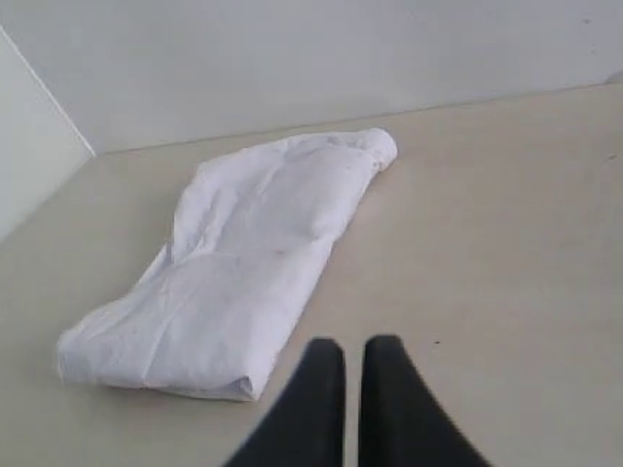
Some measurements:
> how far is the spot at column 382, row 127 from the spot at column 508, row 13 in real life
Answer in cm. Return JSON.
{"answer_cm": 20.2}
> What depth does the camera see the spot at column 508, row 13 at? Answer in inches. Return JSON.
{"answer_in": 25.8}
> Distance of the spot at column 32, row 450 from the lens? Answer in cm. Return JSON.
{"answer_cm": 63.6}
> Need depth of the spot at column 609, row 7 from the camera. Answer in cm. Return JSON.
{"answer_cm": 60.5}
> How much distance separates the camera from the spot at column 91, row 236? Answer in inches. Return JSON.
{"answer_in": 37.1}
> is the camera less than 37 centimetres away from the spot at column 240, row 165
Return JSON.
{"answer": false}
